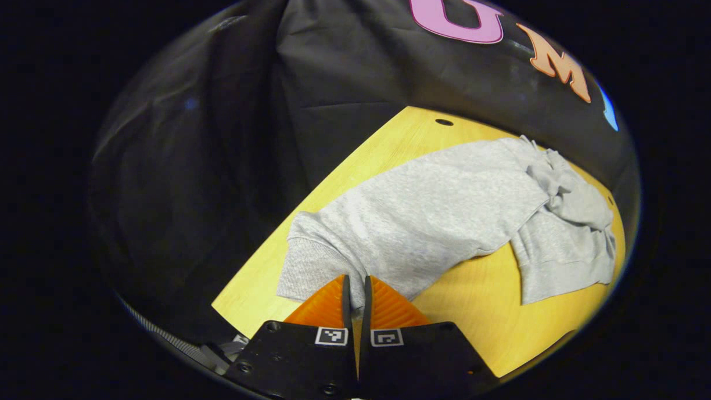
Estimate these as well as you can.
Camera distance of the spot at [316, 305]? 9.0 cm
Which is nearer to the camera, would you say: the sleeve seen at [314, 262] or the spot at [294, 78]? the sleeve seen at [314, 262]
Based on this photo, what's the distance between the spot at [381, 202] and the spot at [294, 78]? 53.3 cm
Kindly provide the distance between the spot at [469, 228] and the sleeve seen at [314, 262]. 15.7 cm
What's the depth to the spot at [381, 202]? 20.2 cm
